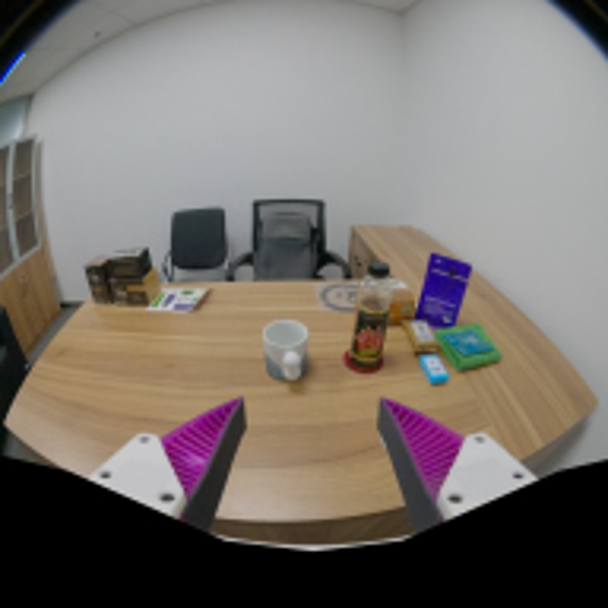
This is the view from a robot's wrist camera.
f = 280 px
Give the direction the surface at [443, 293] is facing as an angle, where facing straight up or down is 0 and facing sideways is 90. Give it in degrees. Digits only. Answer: 80
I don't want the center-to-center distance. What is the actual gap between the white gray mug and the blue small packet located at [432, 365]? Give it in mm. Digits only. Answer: 260
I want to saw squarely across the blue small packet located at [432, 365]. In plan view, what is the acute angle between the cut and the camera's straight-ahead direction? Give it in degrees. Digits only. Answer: 88
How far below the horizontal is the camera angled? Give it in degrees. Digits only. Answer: 31
